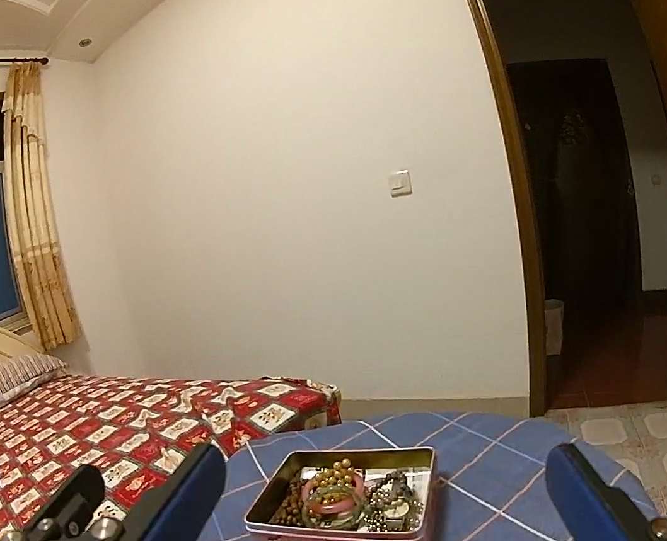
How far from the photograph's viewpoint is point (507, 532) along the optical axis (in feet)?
0.950

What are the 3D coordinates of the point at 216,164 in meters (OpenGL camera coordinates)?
(-0.599, 0.552, -1.867)

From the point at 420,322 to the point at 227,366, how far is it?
1.112m

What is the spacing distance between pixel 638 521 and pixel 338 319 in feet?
5.504

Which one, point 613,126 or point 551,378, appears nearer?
point 551,378

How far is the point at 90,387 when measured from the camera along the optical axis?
1.244 meters

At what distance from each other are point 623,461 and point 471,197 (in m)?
1.152

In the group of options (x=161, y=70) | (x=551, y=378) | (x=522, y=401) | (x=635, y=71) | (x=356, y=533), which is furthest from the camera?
(x=635, y=71)

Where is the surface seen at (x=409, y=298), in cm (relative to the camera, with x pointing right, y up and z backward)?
(31.2, -11.5, -157.2)

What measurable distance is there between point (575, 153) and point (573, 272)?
0.955 m

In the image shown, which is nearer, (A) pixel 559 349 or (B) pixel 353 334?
(B) pixel 353 334

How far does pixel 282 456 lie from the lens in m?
0.531

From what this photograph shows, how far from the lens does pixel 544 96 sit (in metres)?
2.494

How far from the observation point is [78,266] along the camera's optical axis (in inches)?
83.58

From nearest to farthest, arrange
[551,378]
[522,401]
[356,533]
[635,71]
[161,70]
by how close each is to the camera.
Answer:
[356,533] → [522,401] → [551,378] → [161,70] → [635,71]

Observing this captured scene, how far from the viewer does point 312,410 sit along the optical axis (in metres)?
0.761

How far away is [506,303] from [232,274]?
4.272ft

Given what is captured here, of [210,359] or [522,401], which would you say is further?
[210,359]

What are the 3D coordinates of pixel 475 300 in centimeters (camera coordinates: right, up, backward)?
(56.1, -11.1, -146.4)

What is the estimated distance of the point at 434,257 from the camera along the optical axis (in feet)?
4.934

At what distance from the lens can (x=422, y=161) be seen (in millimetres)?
1465

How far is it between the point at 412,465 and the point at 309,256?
1.347 meters

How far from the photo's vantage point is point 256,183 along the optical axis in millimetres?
1786
